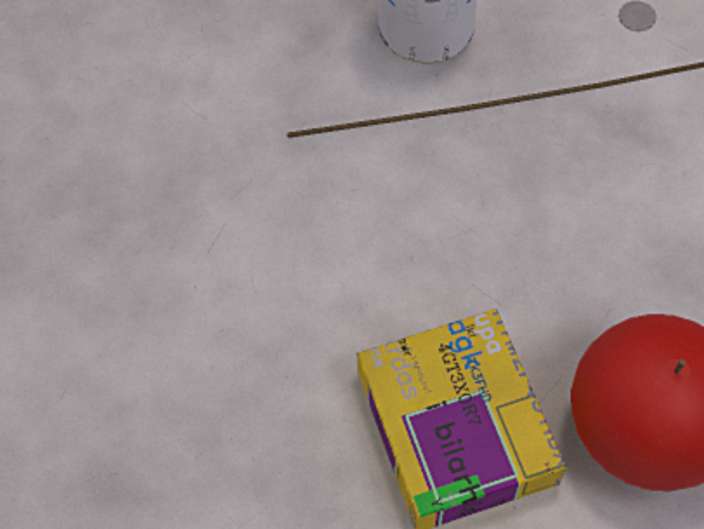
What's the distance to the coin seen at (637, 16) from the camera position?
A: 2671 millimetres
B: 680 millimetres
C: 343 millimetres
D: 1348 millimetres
B
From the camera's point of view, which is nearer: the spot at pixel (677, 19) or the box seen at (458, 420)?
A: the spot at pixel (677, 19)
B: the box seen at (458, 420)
B
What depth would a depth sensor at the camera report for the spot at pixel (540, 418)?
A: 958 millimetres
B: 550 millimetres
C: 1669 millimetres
B
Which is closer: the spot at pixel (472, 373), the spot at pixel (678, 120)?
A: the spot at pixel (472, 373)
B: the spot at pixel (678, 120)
A
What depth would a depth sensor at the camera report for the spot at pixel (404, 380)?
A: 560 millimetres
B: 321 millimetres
A
